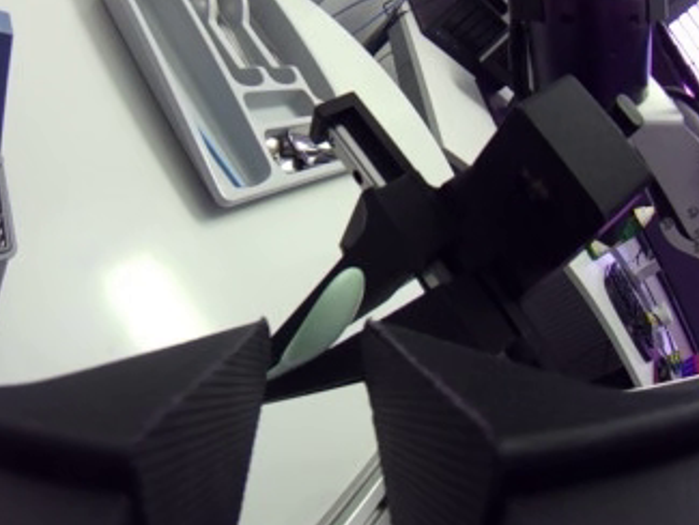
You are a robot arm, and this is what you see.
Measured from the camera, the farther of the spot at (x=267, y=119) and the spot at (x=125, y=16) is the spot at (x=267, y=119).
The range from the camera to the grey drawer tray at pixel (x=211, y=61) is 502 mm.
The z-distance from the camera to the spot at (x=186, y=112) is 439 mm.
